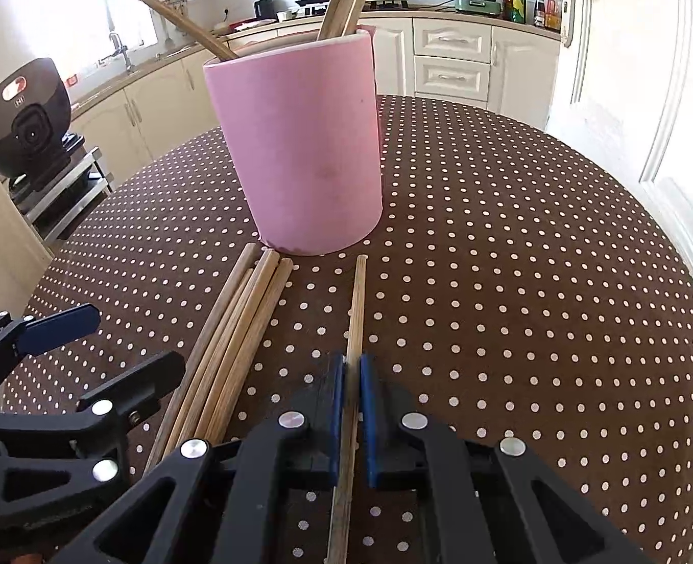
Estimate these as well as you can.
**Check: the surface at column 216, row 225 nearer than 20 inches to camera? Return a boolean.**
True

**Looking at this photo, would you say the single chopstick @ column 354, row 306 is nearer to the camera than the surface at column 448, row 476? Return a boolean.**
False

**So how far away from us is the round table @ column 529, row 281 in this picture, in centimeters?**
14.5 centimeters.

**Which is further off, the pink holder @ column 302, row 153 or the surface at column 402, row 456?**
The pink holder @ column 302, row 153.

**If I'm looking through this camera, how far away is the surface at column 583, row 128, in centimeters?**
43.1 centimeters.

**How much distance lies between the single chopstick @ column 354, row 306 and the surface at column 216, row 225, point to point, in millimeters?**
122 millimeters.

